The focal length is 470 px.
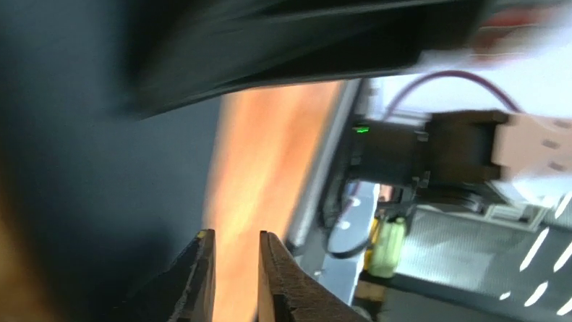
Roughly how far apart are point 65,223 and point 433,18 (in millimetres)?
101

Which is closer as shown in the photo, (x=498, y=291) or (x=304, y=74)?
(x=304, y=74)

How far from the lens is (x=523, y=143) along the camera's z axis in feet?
1.29

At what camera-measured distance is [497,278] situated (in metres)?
4.23

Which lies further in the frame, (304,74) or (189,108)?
(189,108)

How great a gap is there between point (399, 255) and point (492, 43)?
168.70 inches

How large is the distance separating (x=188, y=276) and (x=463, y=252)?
4.72 m

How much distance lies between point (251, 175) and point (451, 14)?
0.15 m

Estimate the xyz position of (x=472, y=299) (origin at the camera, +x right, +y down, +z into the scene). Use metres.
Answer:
(1.579, 1.183, 4.115)

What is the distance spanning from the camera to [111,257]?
0.13 m

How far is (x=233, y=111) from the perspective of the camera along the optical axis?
0.669 feet

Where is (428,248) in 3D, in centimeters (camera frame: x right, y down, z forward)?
(131.9, 82.5, 451.2)

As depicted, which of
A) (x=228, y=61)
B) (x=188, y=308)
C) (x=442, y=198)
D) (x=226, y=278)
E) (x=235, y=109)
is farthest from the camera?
(x=442, y=198)

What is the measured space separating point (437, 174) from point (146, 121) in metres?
0.34

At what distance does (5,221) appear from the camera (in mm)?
93

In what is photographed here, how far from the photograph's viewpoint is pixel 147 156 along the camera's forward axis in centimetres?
14.0

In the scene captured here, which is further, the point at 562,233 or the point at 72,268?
the point at 562,233

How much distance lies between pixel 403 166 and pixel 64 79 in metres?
0.38

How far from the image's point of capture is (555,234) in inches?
173.24

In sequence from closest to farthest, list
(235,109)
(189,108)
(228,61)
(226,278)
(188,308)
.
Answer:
(188,308) < (228,61) < (189,108) < (235,109) < (226,278)

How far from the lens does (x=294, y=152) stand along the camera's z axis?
0.32 meters

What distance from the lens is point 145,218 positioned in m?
0.15

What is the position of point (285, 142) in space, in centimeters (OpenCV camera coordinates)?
(-0.1, -1.1, 29.1)
